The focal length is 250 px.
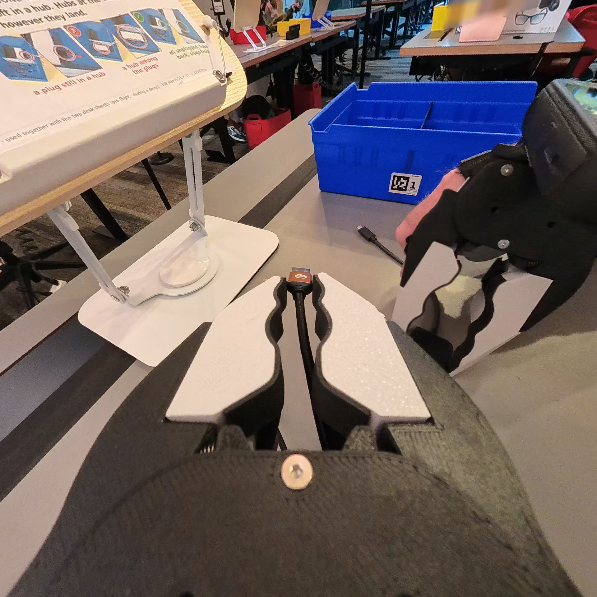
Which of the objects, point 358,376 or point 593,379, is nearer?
point 358,376

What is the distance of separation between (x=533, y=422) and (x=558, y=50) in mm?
1763

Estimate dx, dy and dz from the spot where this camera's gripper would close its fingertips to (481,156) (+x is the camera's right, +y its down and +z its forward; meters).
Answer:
(0.111, -0.076, 0.010)

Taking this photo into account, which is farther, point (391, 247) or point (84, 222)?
point (84, 222)

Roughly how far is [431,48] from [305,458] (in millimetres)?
1893

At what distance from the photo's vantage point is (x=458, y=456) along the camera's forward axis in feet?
0.180

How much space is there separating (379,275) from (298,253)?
0.349 feet

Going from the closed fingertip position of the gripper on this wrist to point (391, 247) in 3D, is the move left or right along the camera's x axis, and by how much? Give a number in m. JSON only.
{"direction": "right", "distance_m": 0.120}

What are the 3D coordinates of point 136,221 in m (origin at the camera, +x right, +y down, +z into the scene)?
(-1.236, -0.585, 1.913)

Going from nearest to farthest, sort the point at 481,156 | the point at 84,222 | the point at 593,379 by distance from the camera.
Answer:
the point at 481,156, the point at 593,379, the point at 84,222

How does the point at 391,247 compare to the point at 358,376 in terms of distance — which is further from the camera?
the point at 391,247

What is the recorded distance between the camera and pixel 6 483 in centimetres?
19.4

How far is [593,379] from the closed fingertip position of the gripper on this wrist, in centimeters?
26.1

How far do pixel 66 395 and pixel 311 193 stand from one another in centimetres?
40.8

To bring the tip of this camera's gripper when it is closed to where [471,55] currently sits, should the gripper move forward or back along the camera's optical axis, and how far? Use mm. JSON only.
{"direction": "forward", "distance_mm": 1085}

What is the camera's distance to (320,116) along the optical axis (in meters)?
0.364

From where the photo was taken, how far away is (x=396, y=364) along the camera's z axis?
0.076m

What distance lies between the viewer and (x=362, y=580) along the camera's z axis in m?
0.037

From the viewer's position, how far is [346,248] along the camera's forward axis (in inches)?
13.02

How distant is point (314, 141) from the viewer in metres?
0.360

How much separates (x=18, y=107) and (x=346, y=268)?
0.938 feet

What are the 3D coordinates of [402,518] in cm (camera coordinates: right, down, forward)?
(1.8, 3.8, 4.3)

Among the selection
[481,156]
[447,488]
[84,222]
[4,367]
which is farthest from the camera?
[84,222]

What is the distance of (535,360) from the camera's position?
22.0 cm

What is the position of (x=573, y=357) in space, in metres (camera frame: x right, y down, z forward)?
(0.239, 0.051, 0.218)

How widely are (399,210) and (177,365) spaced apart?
383 mm

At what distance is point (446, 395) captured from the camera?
68 mm
